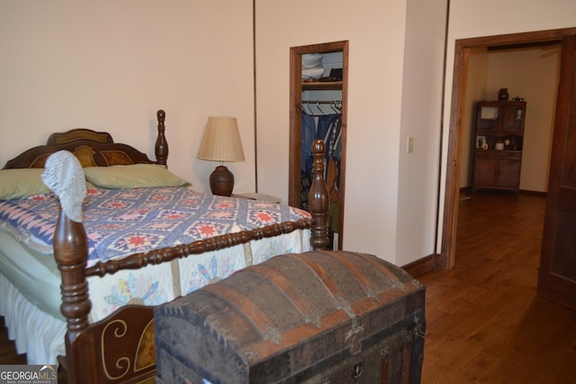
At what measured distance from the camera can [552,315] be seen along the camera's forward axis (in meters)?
3.10

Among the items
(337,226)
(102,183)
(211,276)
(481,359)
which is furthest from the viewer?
(337,226)

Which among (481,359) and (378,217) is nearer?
(481,359)

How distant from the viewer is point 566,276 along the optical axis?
3.21 m

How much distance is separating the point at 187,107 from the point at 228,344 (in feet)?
10.2

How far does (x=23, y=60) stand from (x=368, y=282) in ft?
9.38

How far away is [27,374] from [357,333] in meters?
1.42

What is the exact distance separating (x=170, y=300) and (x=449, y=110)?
2954 mm

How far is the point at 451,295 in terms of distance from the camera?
3424 mm

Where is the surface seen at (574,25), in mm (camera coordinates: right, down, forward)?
(1977, -1145, 3064)

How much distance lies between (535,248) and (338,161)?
2292mm

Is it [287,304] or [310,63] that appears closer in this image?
[287,304]

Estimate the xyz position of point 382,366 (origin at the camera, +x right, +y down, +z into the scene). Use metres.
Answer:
(0.34, 0.63, 1.60)

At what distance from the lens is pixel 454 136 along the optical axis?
12.5 ft

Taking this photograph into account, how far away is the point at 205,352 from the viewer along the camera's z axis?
4.37ft

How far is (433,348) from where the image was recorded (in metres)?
2.62

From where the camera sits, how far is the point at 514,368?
2.42 metres

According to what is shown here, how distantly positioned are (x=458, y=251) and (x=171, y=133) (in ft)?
10.0

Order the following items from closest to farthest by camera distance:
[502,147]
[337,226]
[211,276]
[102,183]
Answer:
[211,276] < [102,183] < [337,226] < [502,147]

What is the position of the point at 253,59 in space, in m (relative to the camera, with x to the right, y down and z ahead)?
(-0.35, -1.33, 4.46)

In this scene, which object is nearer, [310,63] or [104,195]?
[104,195]

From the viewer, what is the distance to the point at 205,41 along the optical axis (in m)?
4.09

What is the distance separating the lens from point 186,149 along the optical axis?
407 centimetres
